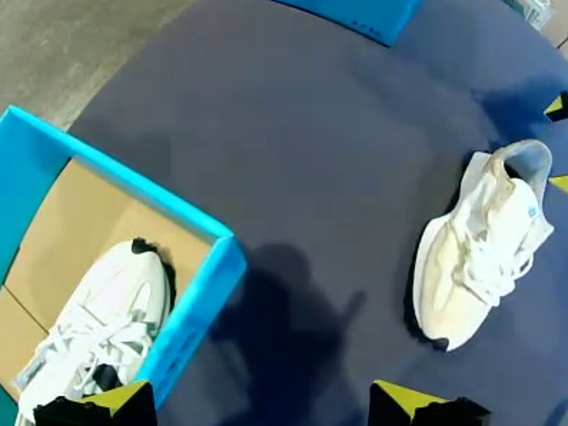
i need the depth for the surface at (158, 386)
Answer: The surface at (158, 386) sits about 19.8 cm away.
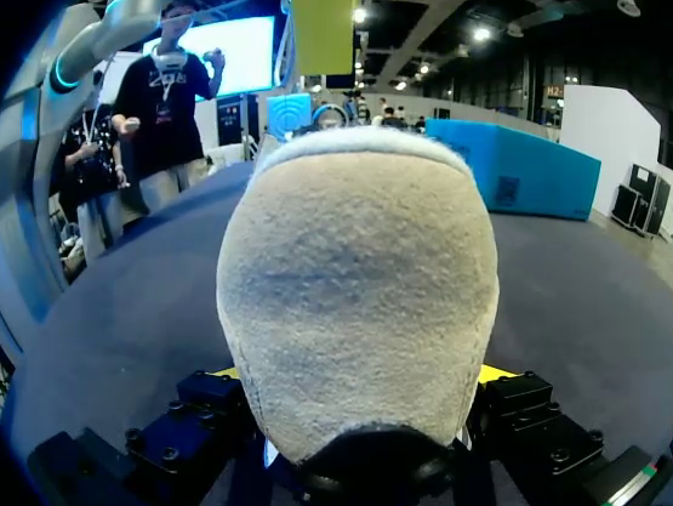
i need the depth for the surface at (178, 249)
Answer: The surface at (178, 249) sits about 28.4 cm away.
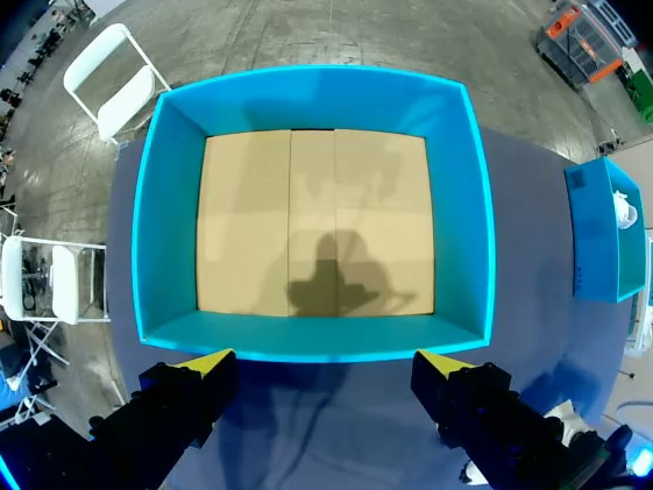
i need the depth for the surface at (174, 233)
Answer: The surface at (174, 233) sits about 27.8 cm away.
